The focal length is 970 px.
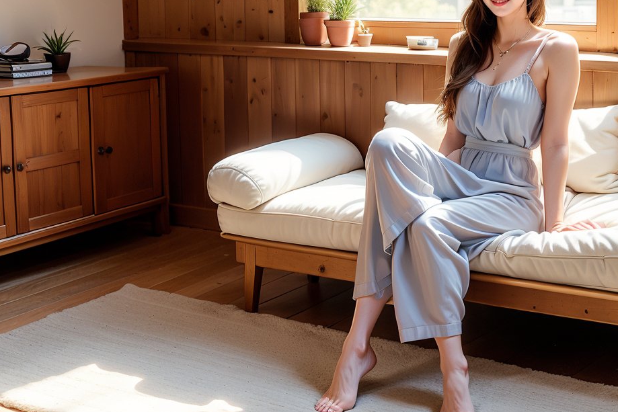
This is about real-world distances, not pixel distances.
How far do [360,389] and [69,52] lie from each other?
8.03 ft

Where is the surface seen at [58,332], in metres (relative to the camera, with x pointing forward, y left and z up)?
(3.33, 0.86, -0.43)

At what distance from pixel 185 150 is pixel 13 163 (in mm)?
1102

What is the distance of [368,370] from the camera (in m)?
2.82

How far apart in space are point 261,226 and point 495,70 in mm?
966

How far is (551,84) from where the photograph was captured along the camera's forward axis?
2.89m

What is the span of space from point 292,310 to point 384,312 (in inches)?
13.3

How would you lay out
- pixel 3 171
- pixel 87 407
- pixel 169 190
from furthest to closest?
pixel 169 190, pixel 3 171, pixel 87 407

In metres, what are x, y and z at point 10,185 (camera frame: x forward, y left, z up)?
(3.78, 1.17, 0.08)

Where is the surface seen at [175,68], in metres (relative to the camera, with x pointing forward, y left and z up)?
(4.66, 0.65, 0.67)

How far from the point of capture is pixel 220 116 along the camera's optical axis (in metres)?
4.57

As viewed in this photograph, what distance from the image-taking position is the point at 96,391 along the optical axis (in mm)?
2859

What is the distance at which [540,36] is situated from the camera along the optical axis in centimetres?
297

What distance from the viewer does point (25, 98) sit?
379cm

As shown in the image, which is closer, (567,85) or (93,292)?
(567,85)

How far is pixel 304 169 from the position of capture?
353 centimetres

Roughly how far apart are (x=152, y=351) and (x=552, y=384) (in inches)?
49.5

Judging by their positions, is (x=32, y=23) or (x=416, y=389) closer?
(x=416, y=389)

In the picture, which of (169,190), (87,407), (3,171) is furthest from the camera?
(169,190)

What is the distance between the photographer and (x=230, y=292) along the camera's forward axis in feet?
12.3

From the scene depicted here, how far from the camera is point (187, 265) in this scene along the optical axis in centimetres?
412

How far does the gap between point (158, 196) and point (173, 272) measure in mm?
638

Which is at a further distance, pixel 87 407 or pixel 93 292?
pixel 93 292
